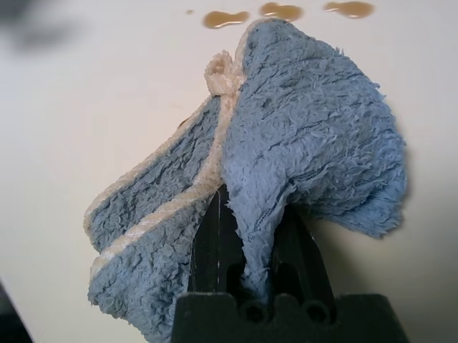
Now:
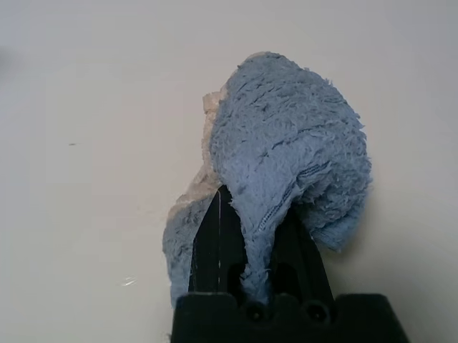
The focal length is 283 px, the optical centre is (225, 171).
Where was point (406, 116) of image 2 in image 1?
out of view
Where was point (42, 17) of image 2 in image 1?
out of view
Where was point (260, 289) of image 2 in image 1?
moved
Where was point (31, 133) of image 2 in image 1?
out of view
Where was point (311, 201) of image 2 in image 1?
on the gripper
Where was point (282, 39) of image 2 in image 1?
out of view
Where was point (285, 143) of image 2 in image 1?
moved
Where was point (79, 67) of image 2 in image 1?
out of view
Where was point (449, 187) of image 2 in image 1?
out of view
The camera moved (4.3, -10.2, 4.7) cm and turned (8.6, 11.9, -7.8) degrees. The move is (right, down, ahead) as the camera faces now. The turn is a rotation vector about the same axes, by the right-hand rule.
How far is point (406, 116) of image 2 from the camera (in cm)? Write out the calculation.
Match in image 1: out of view, so can't triangulate
Estimated depth ≈ 14.4 cm
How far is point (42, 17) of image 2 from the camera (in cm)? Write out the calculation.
Match in image 1: out of view, so can't triangulate
Estimated depth ≈ 23.7 cm
